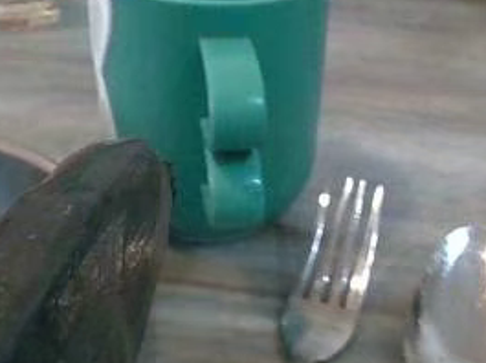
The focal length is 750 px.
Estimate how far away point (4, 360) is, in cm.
5.8
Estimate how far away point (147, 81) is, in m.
0.23
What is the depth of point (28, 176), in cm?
24.8
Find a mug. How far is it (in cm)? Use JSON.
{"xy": [208, 24], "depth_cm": 21.5}
